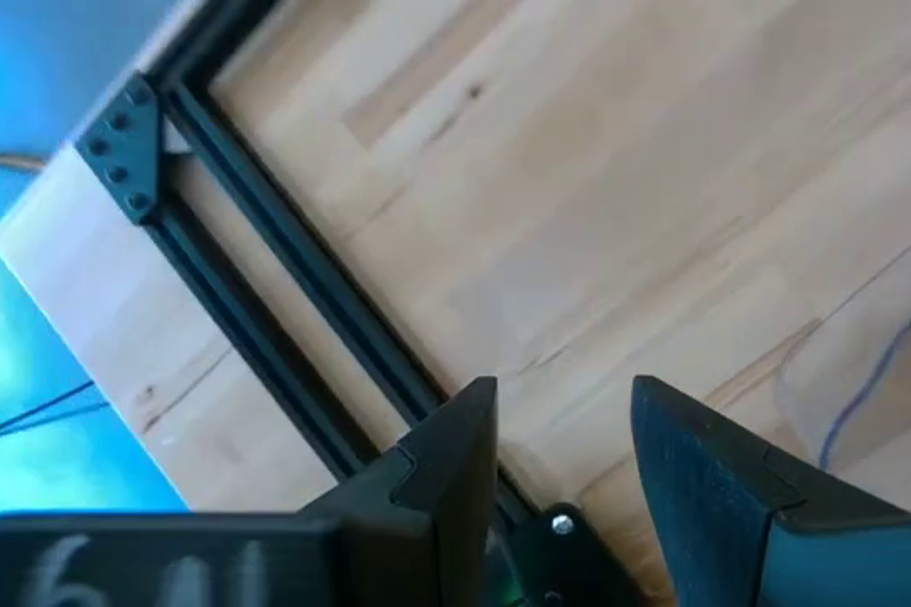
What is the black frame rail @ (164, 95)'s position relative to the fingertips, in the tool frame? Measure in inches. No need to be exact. 8 inches to the left / 3 inches up / 9 inches forward
